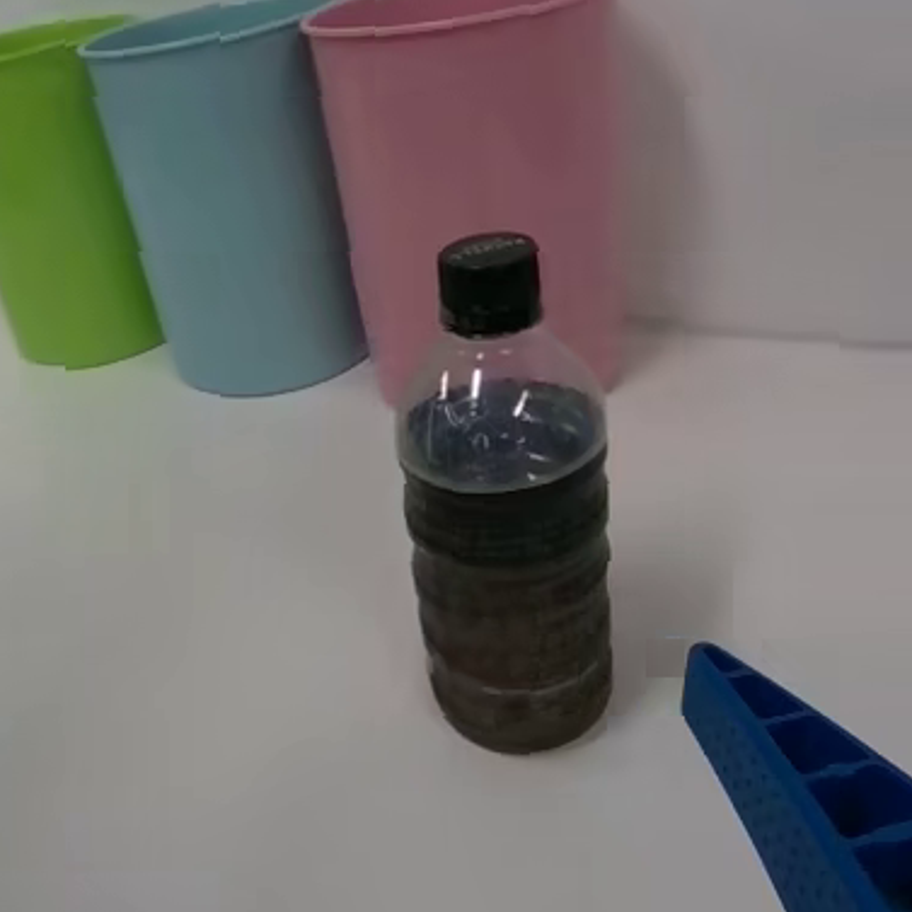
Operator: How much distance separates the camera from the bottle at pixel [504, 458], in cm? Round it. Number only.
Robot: 29
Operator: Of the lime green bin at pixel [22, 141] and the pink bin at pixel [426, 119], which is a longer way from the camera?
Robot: lime green bin
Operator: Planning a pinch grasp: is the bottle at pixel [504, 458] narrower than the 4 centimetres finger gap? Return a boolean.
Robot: false
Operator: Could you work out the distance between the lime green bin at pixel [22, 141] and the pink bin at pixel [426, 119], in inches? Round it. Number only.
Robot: 12
